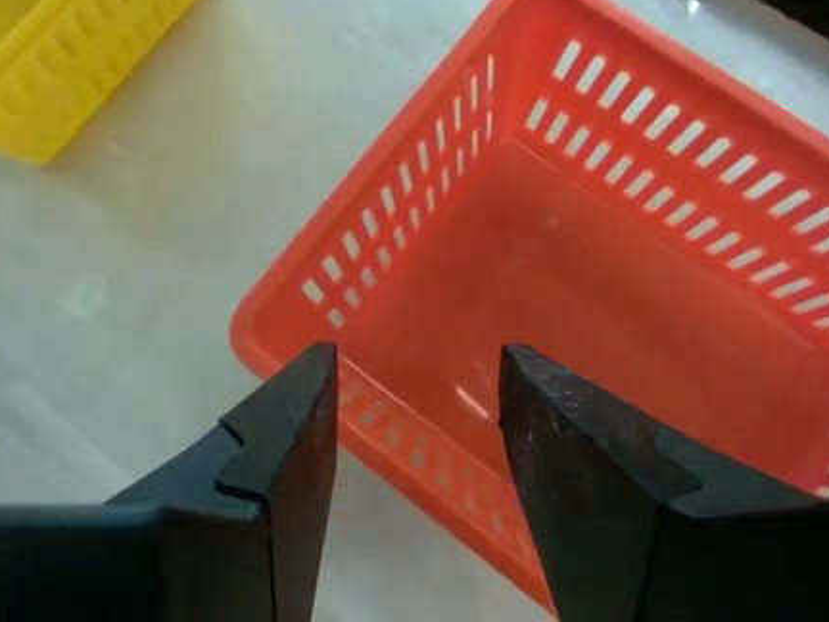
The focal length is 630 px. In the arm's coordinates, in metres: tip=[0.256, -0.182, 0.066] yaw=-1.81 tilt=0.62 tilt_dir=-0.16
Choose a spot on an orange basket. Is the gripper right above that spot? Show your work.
Orange basket: pixel (628, 277)
Where the gripper would land: (428, 403)
Offset right in the picture ~ 0.059 m
Offset up in the picture ~ 0.036 m
Picture right, in the arm's axes = (cos(yaw), sin(yaw)) = (cos(-1.81), sin(-1.81)) = (-0.237, -0.972)
Picture up, in the arm's axes = (-sin(yaw), cos(yaw)) = (0.972, -0.237)
Move = offset right * picture right + offset up * picture up = 0.059 * (-0.237, -0.972) + 0.036 * (0.972, -0.237) = (0.021, -0.066) m
Target = tip + move = (0.256, -0.182) + (0.021, -0.066) = (0.277, -0.248) m
Length of the move = sqrt(0.021**2 + (-0.066)**2) = 0.069 m
Lined up (within 0.02 m)? 0.069 >= 0.02, so no
